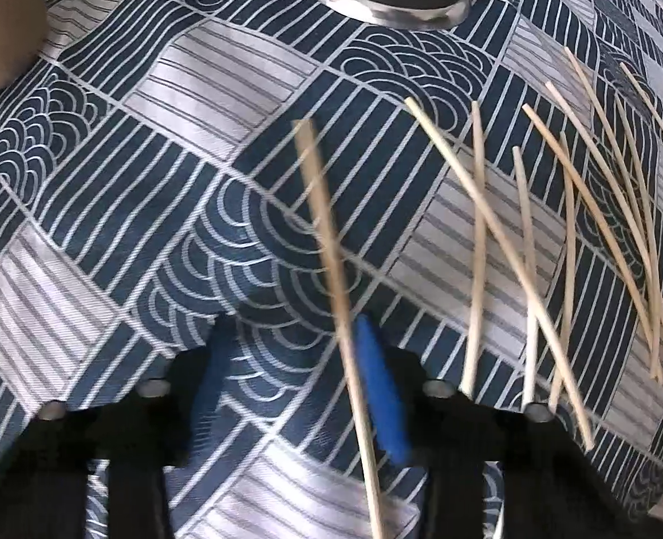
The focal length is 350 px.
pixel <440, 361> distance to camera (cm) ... 13.2
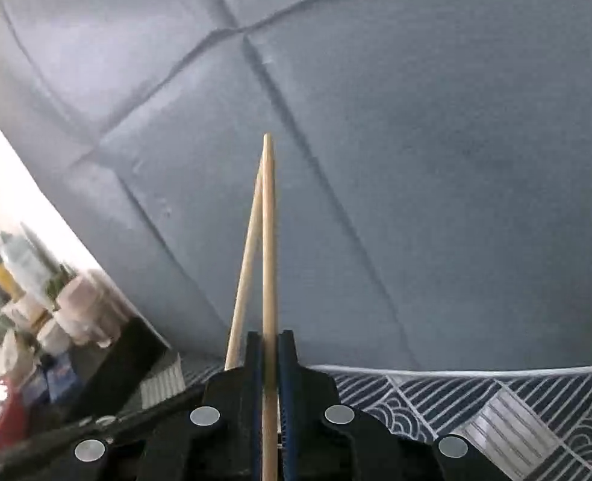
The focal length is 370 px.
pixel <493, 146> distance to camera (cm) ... 16.3
